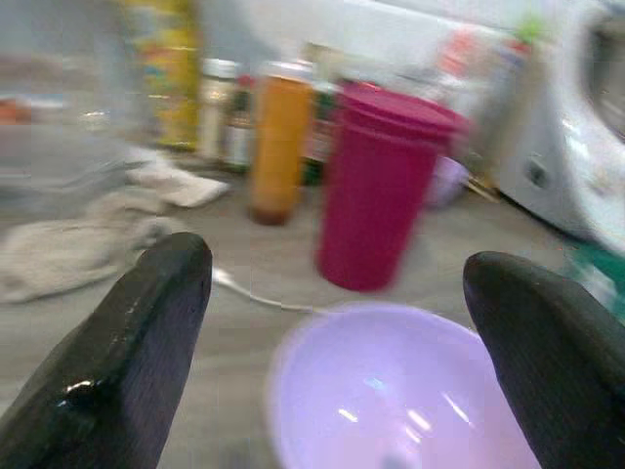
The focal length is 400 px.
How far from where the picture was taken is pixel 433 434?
214mm

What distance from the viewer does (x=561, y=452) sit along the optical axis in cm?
6.8

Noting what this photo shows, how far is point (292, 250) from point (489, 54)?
48.8 cm

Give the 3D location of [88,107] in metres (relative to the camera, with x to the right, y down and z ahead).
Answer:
(-0.290, -0.160, 0.489)

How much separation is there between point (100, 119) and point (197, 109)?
0.126m

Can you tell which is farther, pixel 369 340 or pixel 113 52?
pixel 113 52

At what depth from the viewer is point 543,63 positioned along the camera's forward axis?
0.534 metres

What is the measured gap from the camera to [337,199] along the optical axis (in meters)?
0.314

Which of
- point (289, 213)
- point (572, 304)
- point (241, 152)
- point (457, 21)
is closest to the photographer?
point (572, 304)

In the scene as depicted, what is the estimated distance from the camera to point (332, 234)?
328 millimetres

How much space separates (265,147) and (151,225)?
4.90 inches

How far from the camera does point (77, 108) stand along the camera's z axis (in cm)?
48.0

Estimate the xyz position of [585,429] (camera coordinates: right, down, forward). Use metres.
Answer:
(0.042, 0.031, 0.062)

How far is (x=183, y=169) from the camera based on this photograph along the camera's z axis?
499mm

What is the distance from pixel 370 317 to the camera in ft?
0.745

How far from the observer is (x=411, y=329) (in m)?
0.230

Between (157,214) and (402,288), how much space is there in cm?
24.3

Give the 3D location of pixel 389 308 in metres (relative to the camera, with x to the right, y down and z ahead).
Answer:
(0.041, 0.043, 0.231)

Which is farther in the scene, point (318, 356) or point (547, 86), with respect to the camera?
point (547, 86)

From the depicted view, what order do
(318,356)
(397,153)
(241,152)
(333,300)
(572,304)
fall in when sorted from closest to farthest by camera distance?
(572,304)
(318,356)
(397,153)
(333,300)
(241,152)

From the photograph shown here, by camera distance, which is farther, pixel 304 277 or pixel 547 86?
pixel 547 86

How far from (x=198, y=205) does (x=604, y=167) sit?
1.653 ft

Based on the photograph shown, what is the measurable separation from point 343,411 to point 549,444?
5.96 inches
